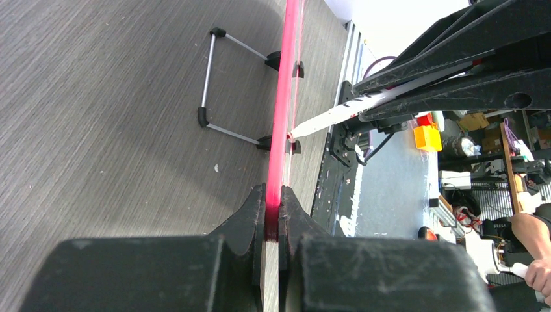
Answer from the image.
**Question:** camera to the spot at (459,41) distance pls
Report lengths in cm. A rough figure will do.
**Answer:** 14

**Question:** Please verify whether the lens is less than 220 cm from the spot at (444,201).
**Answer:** Yep.

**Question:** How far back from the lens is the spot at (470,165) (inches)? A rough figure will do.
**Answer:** 129

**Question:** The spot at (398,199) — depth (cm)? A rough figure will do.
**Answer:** 72

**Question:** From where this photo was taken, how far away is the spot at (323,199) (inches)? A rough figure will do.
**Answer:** 20

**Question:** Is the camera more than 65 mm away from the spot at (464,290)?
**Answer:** Nope.

